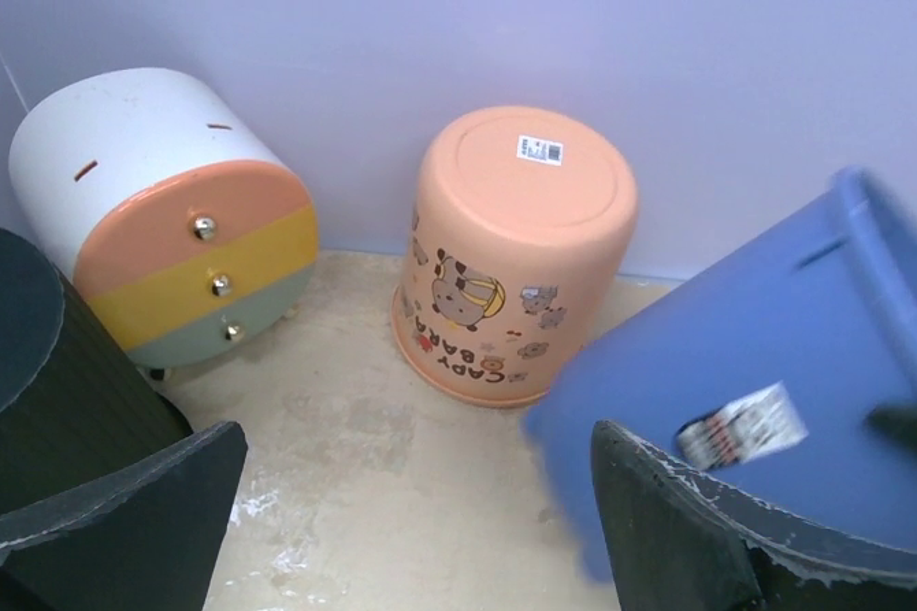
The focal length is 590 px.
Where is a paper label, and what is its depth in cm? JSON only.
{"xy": [753, 428], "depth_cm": 31.3}
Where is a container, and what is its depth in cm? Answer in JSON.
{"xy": [527, 192], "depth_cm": 51.8}
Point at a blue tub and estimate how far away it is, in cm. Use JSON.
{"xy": [830, 311], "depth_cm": 28.6}
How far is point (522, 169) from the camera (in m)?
0.534
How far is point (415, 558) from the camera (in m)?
0.567
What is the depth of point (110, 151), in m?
0.473
